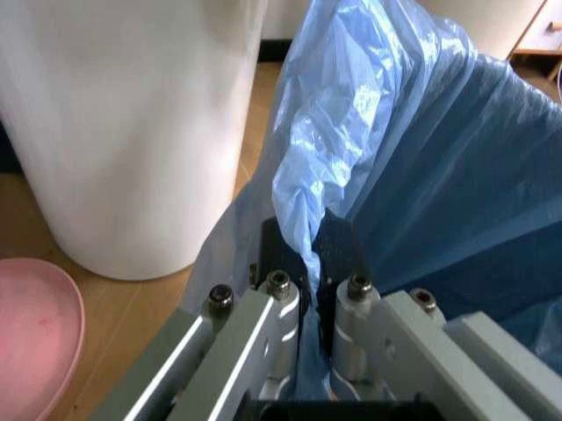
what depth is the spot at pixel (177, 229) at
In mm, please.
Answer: 433 millimeters
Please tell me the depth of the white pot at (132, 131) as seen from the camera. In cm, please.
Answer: 31.4 centimeters
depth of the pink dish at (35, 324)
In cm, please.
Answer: 38.8 centimeters
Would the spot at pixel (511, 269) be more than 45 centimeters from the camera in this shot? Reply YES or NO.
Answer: NO
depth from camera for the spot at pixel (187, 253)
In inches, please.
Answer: 18.8 inches
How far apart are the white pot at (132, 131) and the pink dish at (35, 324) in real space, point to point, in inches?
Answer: 10.4 inches
